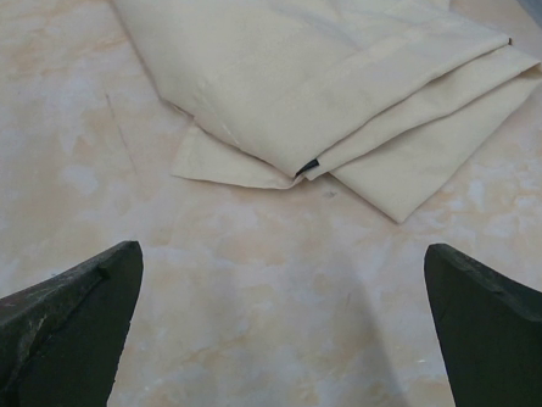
Measured from the camera, the closer of the point at (39,390) and the point at (306,328) is the point at (39,390).
In camera coordinates, the point at (179,367) has a depth of 20.4cm.
The estimated distance from the point at (179,367) to the point at (458,399) is 12.2cm.
In this image, the depth of the point at (476,335) is roughly 10.4cm.
